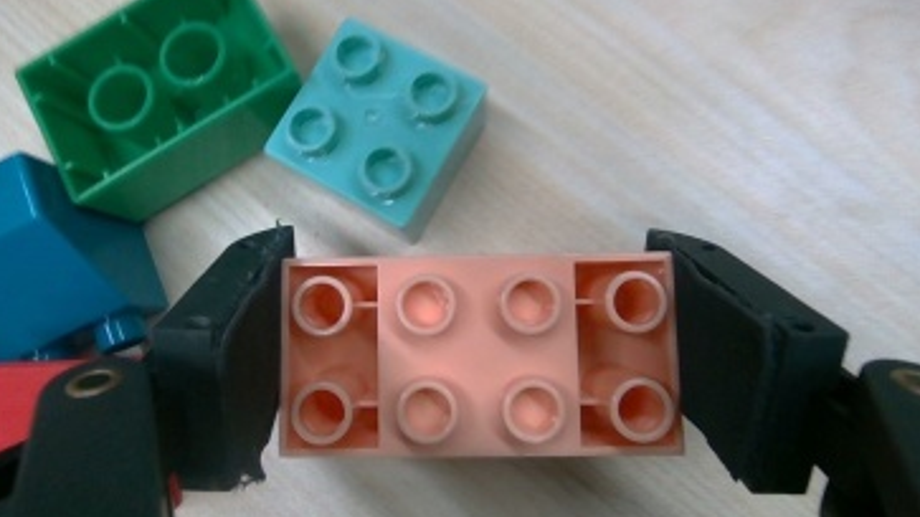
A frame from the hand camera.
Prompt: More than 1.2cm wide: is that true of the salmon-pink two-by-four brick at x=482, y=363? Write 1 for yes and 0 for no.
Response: 1

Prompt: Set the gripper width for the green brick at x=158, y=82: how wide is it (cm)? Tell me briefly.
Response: Just about 4.6cm.

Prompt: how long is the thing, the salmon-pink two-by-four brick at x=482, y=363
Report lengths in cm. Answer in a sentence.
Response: I'd guess 5.9cm.

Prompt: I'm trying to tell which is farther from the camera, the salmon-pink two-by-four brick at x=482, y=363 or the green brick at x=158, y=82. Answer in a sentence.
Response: The more distant is the green brick.

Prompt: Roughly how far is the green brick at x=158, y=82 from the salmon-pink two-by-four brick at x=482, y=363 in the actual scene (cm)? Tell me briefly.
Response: Around 8.3cm, point to point.

